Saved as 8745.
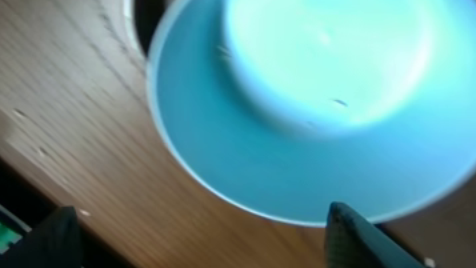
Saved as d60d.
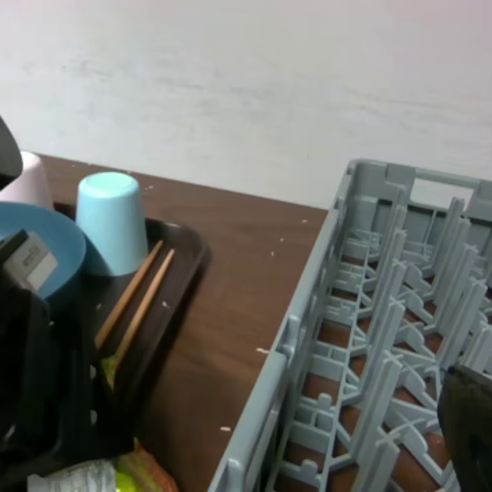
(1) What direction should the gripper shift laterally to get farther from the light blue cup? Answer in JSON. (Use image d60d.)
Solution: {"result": "right"}
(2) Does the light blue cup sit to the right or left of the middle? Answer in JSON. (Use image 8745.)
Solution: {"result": "right"}
